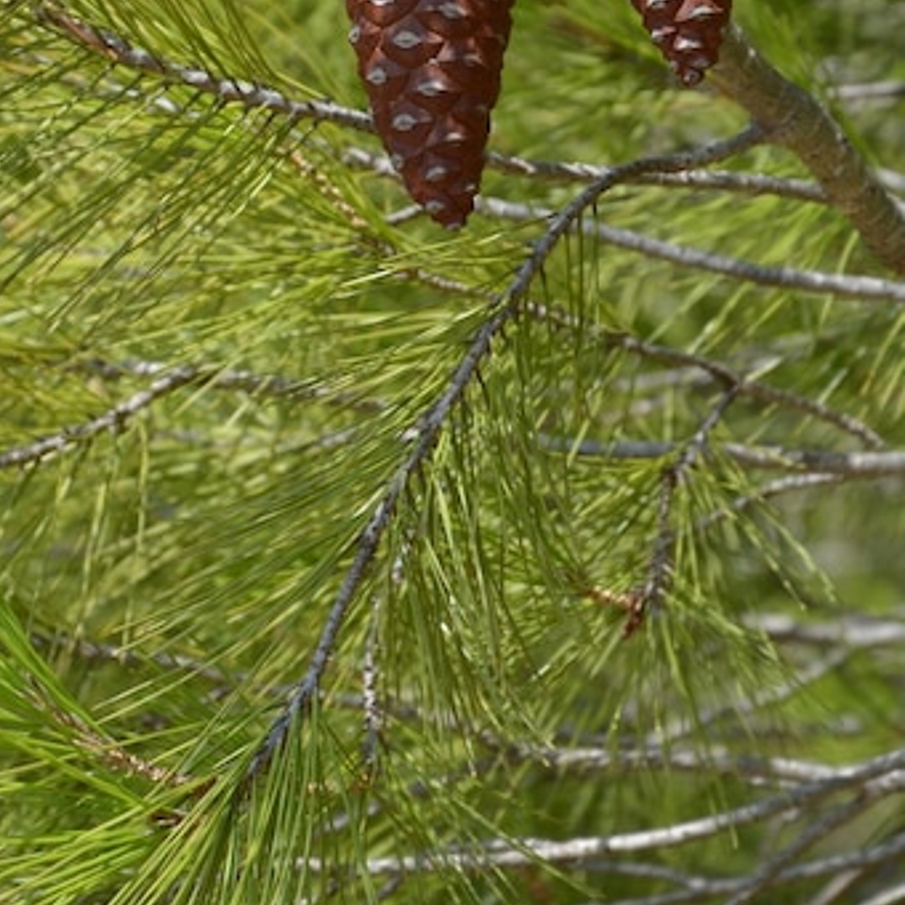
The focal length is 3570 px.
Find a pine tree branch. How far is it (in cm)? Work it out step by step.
Position in the image: (443, 421)
Edge pixels: (246, 778), (741, 134)
Size in pixels = sqrt((741 - 246)**2 + (778 - 134)**2) = 812 px
Real size ~ 16.3 cm
Distance from the camera = focal length * real size / size in pixels = 3570 * 16.3 / 812 = 71.7 cm
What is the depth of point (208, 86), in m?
0.768
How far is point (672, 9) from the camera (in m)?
0.662
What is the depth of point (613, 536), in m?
0.853
